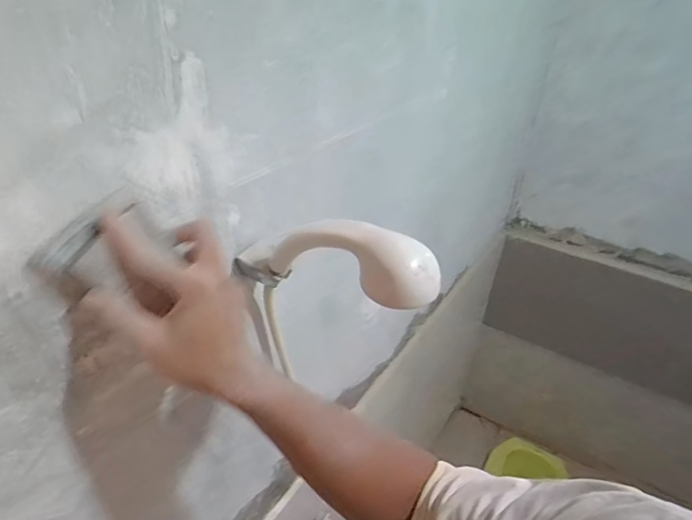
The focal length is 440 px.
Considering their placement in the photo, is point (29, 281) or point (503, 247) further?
point (503, 247)

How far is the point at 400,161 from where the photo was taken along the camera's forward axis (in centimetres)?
173.4

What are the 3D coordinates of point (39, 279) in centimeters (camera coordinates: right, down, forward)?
(-22.5, 1.4, 32.5)

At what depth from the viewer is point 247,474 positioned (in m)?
0.763

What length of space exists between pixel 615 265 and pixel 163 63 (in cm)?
152.2

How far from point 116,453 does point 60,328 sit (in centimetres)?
17.4

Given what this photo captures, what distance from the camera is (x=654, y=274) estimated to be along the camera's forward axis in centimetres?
140.5

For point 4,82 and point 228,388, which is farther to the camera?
point 228,388

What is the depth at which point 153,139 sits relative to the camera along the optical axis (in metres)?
0.363

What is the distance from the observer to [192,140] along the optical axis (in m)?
0.394

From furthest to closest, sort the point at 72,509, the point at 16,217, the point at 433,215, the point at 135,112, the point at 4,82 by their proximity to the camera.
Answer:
the point at 433,215, the point at 72,509, the point at 135,112, the point at 16,217, the point at 4,82

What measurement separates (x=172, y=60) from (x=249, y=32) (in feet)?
0.277

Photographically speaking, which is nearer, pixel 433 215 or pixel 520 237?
pixel 520 237

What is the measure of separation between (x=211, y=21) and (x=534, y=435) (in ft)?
7.476

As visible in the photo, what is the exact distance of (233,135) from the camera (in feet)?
1.426

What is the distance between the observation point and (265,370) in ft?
1.290

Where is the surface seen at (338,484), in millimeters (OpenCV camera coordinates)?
(-7, 211, 417)

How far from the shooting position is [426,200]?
1.722 m

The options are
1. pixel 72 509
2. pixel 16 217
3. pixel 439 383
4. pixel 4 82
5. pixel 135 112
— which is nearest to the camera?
pixel 4 82

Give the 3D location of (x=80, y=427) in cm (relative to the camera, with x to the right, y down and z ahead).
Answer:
(-24.4, 15.4, 40.7)

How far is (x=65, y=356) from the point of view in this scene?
36.8cm

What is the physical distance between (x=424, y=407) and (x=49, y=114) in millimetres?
2164

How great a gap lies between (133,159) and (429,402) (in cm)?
206.9
